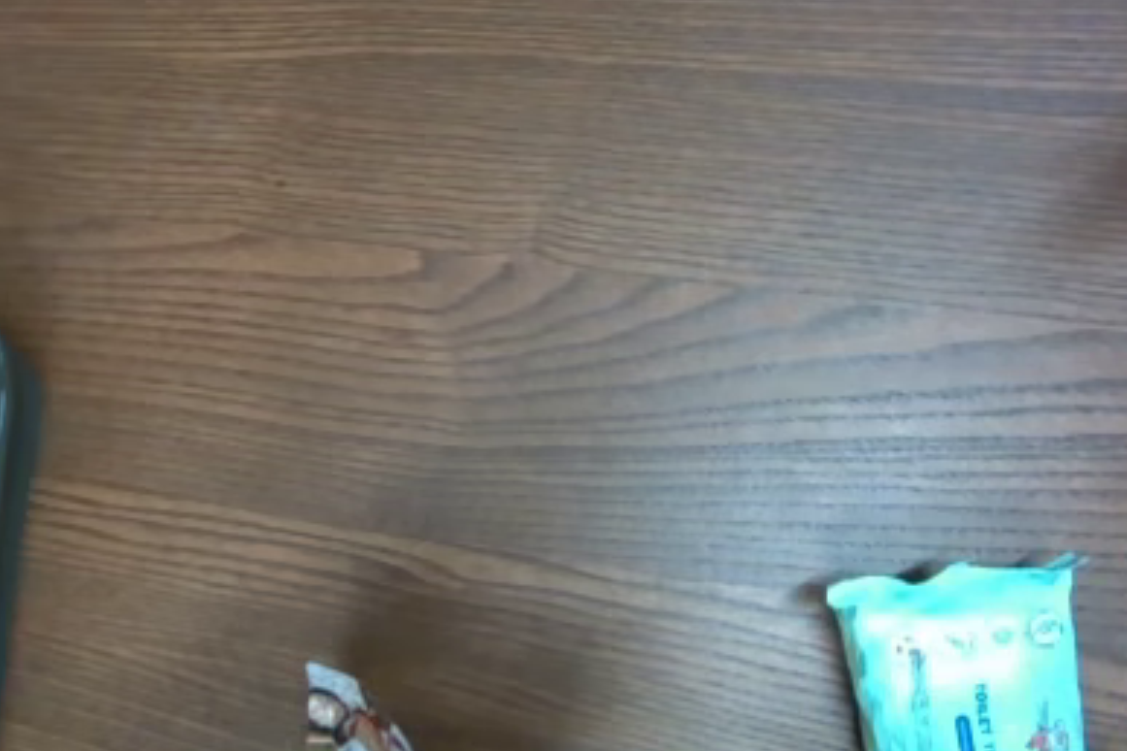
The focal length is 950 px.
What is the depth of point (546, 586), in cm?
38.5
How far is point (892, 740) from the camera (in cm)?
33.4
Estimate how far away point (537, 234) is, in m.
0.394
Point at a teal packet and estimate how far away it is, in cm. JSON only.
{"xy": [959, 638], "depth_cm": 32.4}
